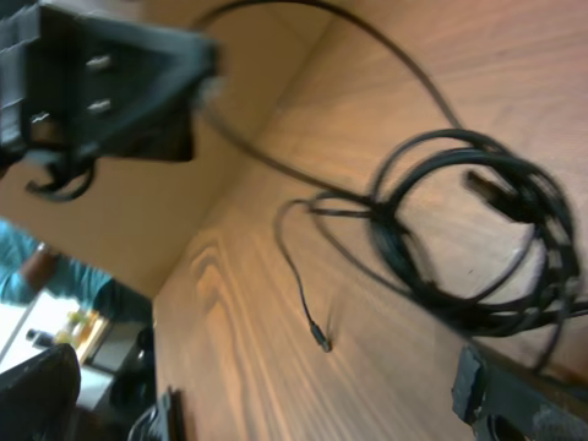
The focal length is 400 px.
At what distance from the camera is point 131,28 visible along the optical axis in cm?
16.7

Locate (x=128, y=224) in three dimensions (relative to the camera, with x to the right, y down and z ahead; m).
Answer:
(-0.356, 0.009, 0.830)

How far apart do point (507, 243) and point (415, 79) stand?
257mm

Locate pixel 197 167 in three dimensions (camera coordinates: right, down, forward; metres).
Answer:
(-0.208, -0.115, 0.845)

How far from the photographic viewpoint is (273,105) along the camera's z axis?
867 mm

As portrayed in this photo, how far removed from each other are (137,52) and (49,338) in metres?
2.500

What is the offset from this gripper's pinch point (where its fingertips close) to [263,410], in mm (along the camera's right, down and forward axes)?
(-23, 141, 270)

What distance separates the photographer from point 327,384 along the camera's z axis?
318 mm

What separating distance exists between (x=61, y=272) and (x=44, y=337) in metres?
1.094

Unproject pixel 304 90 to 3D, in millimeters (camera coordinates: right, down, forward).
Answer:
(19, -250, 760)

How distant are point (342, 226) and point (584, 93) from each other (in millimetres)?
224

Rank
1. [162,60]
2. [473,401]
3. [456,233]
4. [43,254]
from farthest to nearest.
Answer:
1. [43,254]
2. [456,233]
3. [162,60]
4. [473,401]

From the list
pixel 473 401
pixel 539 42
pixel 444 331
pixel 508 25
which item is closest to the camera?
pixel 473 401

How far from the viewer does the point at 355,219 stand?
1.320 feet

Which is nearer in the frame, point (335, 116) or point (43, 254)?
point (335, 116)

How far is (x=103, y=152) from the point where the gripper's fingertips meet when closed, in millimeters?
145

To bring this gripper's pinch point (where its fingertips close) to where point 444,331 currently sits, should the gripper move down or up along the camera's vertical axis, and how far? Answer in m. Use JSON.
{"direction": "down", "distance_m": 0.036}

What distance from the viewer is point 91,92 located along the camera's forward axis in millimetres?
180

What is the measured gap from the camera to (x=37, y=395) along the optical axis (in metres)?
0.075

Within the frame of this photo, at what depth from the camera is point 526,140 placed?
0.935ft

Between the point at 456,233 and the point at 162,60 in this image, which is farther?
the point at 456,233

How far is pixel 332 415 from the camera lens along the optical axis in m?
0.297

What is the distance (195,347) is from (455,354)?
1.361 feet

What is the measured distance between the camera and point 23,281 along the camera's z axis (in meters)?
1.263

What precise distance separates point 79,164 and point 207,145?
65.1 centimetres

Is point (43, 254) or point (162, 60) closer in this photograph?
point (162, 60)

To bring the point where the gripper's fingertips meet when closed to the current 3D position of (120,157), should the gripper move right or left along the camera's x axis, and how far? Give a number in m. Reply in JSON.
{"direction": "left", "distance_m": 0.087}
